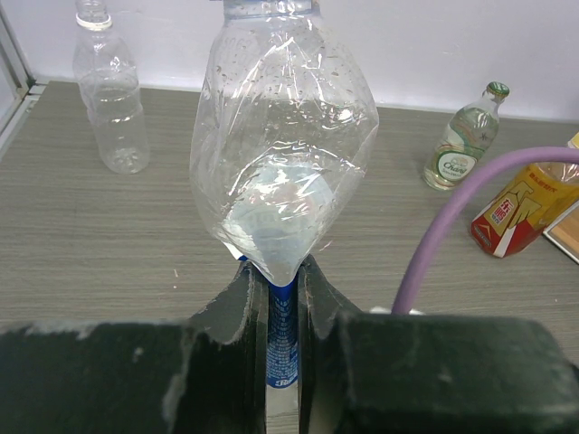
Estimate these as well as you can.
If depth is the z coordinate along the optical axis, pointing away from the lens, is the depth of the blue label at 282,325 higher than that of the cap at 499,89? no
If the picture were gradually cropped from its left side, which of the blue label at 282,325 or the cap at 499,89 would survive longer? the cap
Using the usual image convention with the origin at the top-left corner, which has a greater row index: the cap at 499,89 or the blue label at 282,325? the blue label
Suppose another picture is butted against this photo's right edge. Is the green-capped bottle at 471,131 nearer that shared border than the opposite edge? yes
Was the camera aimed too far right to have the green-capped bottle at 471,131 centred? no
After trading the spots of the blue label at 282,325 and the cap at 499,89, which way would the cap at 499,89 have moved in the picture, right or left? left
